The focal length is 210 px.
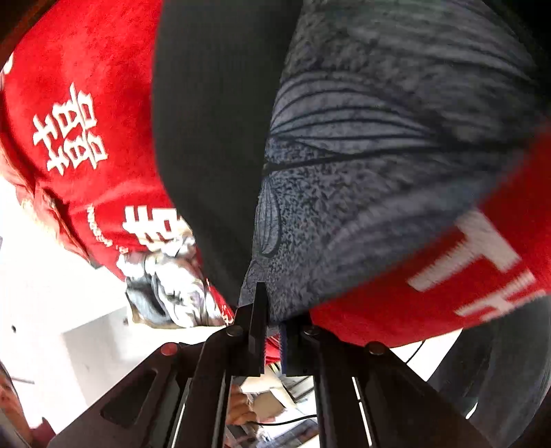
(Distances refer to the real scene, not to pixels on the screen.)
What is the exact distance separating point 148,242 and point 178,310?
28.0 cm

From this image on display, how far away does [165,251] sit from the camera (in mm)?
734

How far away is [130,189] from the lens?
505mm

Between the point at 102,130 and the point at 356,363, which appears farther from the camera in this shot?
the point at 102,130

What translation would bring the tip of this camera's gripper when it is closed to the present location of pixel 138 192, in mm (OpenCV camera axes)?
(-392, -158, 403)

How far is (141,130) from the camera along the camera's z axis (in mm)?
350

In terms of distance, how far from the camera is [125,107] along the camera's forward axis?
0.288m

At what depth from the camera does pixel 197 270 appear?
29.71 inches

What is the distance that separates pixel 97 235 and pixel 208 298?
506mm

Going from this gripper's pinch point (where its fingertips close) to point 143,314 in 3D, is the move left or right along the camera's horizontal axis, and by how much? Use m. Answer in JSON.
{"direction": "left", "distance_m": 0.516}

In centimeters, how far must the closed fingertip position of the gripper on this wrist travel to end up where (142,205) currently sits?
63.0

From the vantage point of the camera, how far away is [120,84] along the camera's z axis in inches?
9.27

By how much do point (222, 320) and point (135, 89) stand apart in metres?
0.762

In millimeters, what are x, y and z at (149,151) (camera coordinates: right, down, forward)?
(-284, -191, 410)

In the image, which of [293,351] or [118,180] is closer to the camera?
[293,351]

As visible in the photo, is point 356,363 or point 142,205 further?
point 142,205

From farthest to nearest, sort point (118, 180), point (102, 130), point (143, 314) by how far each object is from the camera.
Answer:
1. point (143, 314)
2. point (118, 180)
3. point (102, 130)

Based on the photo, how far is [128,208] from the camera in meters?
0.575

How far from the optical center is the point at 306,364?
0.226ft

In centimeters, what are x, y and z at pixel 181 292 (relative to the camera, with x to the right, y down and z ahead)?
(-32.3, 21.2, 70.0)

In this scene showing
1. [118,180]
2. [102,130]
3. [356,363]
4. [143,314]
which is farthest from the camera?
[143,314]

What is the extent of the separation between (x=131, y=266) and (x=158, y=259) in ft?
0.477

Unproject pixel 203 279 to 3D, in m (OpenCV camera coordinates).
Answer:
(-0.248, 0.169, 0.736)

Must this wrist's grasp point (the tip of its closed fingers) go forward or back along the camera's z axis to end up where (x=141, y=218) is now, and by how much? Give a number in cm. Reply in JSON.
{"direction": "forward", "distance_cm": 48.9}

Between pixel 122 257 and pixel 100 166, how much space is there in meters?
0.469

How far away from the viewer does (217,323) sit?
0.739m

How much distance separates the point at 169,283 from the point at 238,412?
1.914 ft
